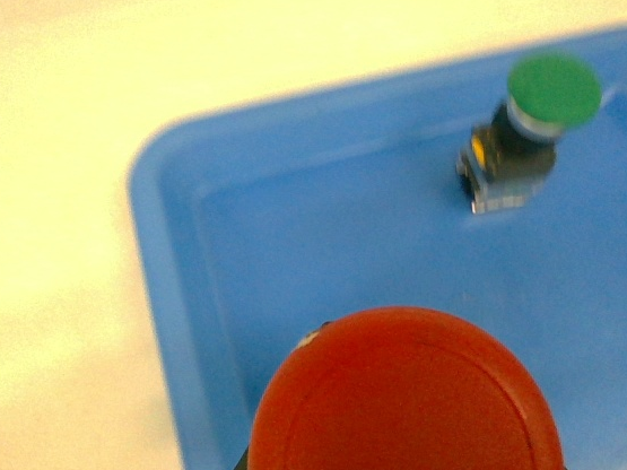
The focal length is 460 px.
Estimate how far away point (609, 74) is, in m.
0.274
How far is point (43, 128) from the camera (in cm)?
25.6
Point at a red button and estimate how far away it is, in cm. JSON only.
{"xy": [402, 421], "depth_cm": 6.2}
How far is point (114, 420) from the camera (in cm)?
19.8
